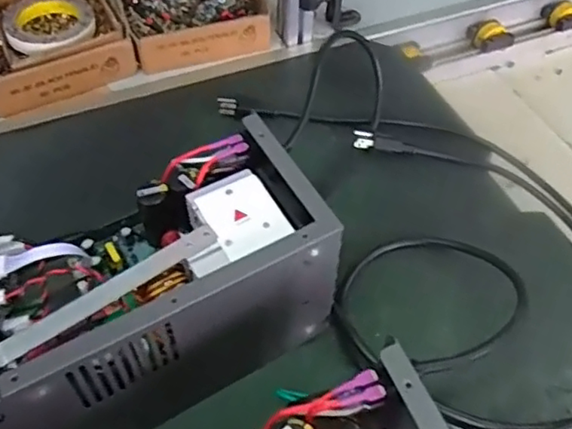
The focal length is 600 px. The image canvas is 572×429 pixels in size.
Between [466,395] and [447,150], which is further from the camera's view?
[447,150]

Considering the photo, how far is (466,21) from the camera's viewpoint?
0.875m

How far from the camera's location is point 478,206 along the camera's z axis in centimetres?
62.4

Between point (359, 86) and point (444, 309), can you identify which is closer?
point (444, 309)

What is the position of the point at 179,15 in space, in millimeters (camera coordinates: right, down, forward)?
(-144, -273, 796)

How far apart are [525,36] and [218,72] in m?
0.492

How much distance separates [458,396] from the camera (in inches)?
20.55

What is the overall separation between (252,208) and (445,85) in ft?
1.650

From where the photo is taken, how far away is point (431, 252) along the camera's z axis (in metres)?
0.595

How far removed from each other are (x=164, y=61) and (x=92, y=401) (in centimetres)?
46.5

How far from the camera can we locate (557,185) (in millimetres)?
767

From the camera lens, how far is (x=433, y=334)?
543 mm

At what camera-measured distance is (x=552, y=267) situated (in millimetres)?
584

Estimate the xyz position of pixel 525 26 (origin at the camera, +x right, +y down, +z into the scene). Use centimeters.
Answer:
(37.8, -29.8, 90.8)

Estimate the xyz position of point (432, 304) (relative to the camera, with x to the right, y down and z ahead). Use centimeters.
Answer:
(13.6, 8.1, 56.2)

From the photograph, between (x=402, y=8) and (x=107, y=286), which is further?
(x=402, y=8)

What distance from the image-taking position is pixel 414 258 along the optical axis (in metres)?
0.592

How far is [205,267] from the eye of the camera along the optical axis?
0.424 m

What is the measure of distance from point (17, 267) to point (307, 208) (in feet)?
0.672

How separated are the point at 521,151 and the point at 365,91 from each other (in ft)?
0.747

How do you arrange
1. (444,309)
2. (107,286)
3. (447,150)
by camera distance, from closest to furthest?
(107,286) → (444,309) → (447,150)

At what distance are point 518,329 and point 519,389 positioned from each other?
0.052 metres

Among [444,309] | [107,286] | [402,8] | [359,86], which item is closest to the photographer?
[107,286]
